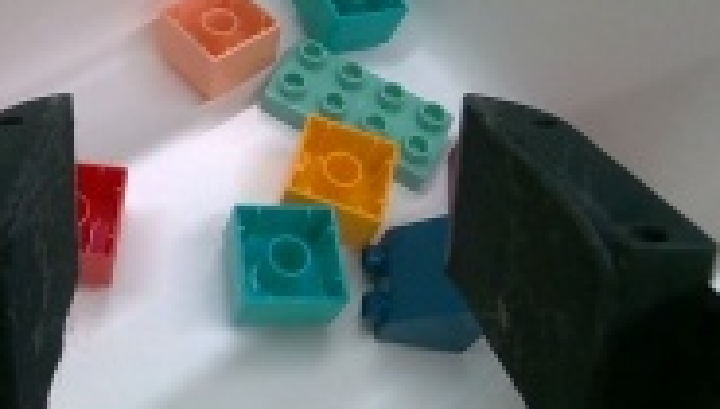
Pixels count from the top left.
Which is farther away in this picture, point 577,235 or the red brick at pixel 99,220? Format: JSON
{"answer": "red brick at pixel 99,220"}
So how far away from us is point 321,348 in this picture? Measure in cm. Format: JSON
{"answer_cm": 26.8}
Need depth of the green plate at pixel 352,103 from the camera. Measure in cm. Format: JSON
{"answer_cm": 30.1}
